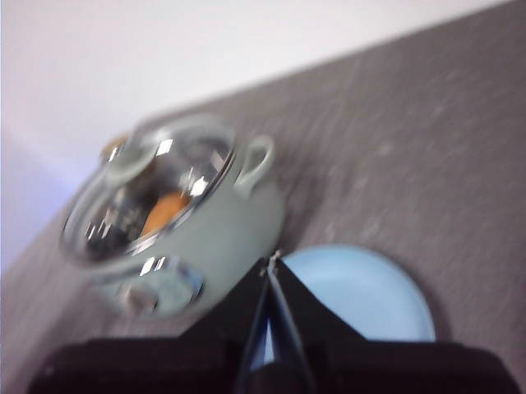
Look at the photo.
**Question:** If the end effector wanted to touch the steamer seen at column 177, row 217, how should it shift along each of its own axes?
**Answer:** Left by 84 mm, then down by 71 mm, then forward by 198 mm

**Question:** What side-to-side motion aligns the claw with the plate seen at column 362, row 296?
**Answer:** Right by 88 mm

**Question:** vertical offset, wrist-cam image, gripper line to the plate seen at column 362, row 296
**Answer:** Down by 144 mm

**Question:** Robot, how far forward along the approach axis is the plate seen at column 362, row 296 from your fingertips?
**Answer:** Around 177 mm

